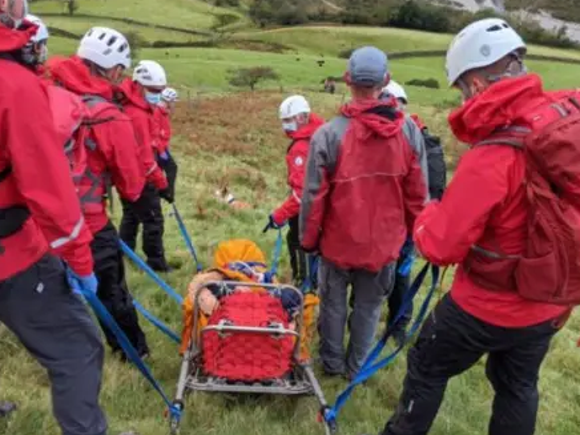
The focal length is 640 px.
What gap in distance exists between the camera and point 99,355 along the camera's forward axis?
13.4 ft

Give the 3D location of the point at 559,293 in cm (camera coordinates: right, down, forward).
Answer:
(163, 46, 387)

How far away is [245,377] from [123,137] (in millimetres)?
2443

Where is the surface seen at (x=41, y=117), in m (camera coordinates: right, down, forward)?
(-1.31, -0.53, 3.39)

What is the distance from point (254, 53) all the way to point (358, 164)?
64251mm

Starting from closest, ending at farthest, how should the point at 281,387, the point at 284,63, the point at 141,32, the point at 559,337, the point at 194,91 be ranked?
1. the point at 281,387
2. the point at 559,337
3. the point at 194,91
4. the point at 284,63
5. the point at 141,32

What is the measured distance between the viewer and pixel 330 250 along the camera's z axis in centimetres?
611

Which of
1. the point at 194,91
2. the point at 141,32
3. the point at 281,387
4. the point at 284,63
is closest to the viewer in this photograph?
the point at 281,387

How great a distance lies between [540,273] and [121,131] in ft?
12.7

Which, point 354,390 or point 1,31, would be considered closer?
point 1,31

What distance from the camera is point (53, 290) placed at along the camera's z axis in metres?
3.88

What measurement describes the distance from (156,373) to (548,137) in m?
4.42

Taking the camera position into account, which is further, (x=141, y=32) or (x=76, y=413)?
(x=141, y=32)

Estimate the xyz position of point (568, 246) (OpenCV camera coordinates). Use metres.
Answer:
(1.62, 0.17, 3.71)

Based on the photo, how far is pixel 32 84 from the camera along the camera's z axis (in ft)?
11.1

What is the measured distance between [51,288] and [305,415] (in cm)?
275

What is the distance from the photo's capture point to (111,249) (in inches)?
239

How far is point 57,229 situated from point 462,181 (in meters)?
2.34

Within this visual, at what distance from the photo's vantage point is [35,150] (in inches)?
133

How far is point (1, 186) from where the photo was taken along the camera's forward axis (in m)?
3.56

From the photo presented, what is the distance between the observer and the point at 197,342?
6.00 meters

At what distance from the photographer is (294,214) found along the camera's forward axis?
7.75m

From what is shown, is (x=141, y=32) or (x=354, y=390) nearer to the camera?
(x=354, y=390)
